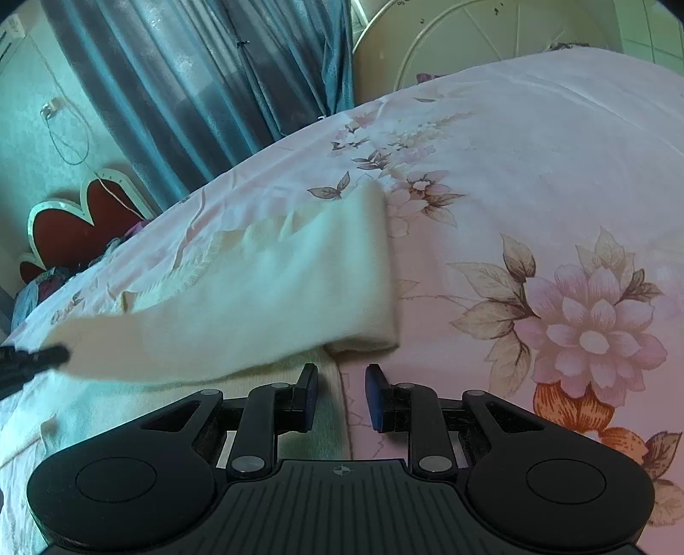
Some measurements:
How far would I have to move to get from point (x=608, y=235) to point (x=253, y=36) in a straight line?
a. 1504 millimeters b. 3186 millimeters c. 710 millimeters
a

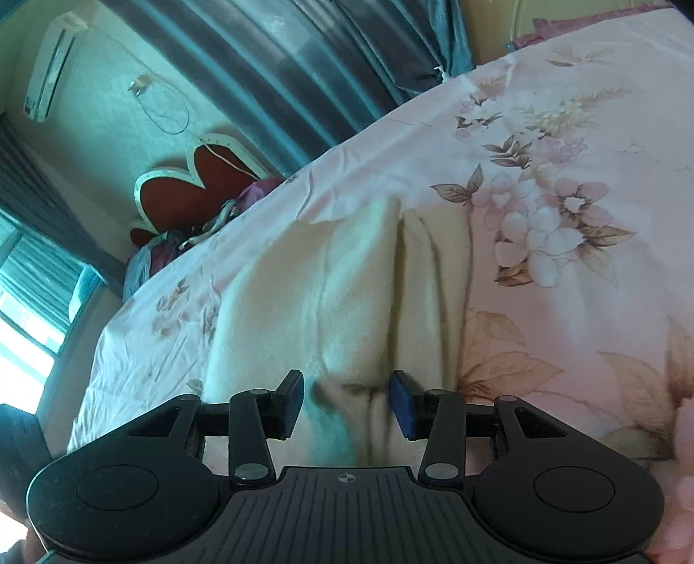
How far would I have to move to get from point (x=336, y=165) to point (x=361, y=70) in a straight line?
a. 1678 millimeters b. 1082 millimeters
b

